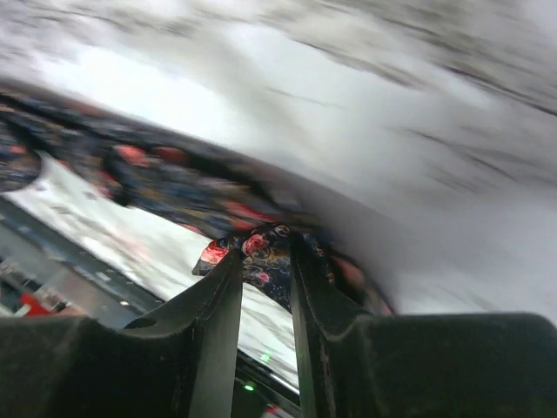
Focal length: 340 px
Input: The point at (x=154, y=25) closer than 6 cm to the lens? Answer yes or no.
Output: no
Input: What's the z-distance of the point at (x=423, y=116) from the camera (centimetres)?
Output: 8.1 cm
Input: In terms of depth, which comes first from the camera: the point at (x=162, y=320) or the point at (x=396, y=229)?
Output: the point at (x=162, y=320)
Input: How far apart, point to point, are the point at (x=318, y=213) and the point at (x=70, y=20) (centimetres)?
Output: 10.8 cm
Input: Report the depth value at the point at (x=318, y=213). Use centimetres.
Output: 12.6 cm
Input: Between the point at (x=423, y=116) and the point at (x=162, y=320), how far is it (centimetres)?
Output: 7.6 cm
